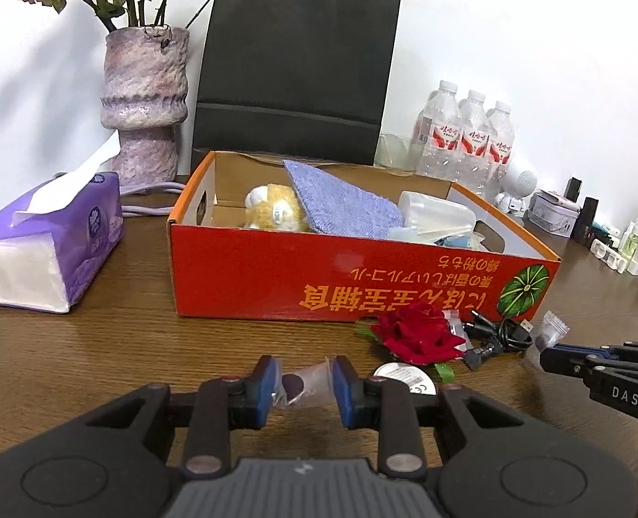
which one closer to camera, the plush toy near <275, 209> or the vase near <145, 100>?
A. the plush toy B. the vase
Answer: A. the plush toy
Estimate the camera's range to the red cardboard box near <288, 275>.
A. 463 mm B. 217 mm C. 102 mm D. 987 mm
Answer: B. 217 mm
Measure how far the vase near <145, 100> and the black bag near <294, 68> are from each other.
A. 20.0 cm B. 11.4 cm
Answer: A. 20.0 cm
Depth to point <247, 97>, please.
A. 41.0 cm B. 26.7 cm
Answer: A. 41.0 cm
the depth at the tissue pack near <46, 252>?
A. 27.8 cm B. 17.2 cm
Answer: B. 17.2 cm
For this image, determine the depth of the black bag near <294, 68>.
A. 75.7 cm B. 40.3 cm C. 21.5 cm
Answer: B. 40.3 cm
